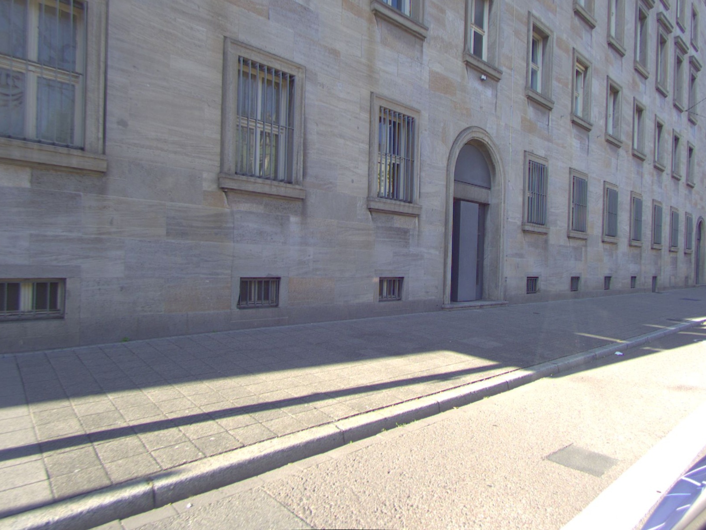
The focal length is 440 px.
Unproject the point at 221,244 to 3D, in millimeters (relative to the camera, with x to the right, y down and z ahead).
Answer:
(-2175, -323, 7167)

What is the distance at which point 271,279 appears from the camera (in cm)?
793

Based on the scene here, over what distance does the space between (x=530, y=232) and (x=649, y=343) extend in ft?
18.7

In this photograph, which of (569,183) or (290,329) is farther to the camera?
(569,183)

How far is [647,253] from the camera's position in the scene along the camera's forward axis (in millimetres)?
21809

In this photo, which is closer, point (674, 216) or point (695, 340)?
point (695, 340)

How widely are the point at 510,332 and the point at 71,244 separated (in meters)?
7.49

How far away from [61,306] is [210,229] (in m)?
2.29

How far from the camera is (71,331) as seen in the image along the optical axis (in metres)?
5.80

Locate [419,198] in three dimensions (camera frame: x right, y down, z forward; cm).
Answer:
(158, -151, 1043)

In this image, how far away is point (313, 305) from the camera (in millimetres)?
8442

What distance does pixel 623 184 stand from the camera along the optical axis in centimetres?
1952

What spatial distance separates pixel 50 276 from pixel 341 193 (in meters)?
5.12

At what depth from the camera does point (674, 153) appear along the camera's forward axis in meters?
24.6

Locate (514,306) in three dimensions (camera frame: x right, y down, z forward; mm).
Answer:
(4519, 1128, 12388)

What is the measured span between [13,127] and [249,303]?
13.3 ft

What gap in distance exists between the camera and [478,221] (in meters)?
12.5

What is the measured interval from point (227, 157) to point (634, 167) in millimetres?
20063

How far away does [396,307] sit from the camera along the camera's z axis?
1003 cm

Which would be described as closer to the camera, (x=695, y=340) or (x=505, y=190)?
(x=695, y=340)

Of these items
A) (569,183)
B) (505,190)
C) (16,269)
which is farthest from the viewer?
(569,183)

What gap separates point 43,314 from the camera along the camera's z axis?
5666mm

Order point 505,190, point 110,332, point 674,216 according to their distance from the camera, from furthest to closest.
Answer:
point 674,216
point 505,190
point 110,332
